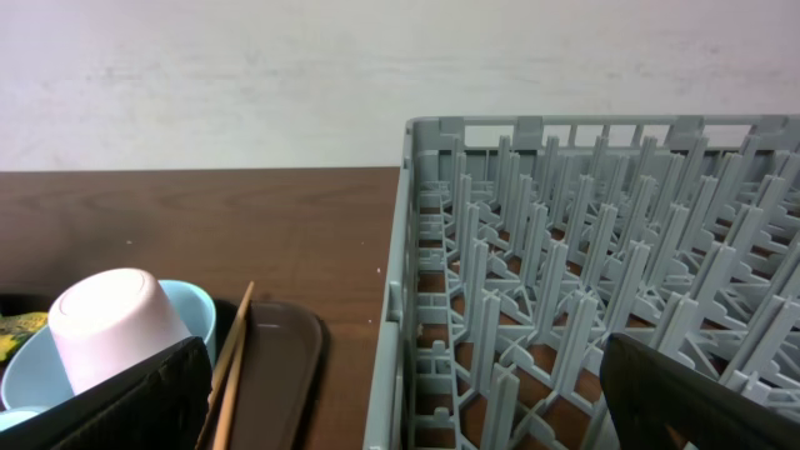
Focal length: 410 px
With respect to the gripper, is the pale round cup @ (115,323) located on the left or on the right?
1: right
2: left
2
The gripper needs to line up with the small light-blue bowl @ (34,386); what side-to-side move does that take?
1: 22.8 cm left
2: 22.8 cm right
1
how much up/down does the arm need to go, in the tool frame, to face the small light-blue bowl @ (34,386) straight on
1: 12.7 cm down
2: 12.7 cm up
1
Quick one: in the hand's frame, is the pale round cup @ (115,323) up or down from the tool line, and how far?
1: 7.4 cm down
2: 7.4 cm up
1
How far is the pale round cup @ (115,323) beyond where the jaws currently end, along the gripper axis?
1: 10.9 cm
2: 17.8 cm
1
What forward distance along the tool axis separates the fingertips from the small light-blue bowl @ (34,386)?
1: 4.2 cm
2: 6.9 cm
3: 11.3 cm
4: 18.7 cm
3
